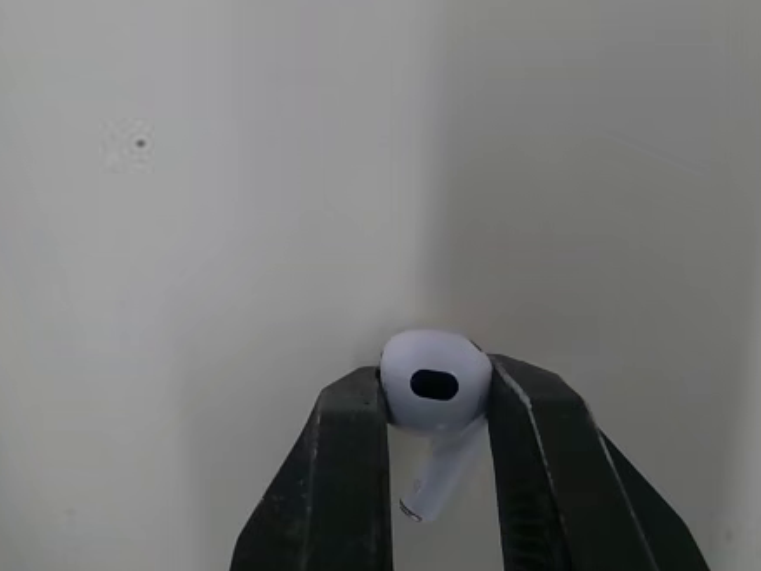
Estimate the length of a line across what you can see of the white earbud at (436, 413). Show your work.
Actual size ≈ 2.8 cm
Edges: (436, 332), (436, 516)
Size in pixels = 516 − 332 = 184 px
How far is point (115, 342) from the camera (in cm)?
10.2
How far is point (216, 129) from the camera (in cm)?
9.2
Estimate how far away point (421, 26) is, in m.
0.088
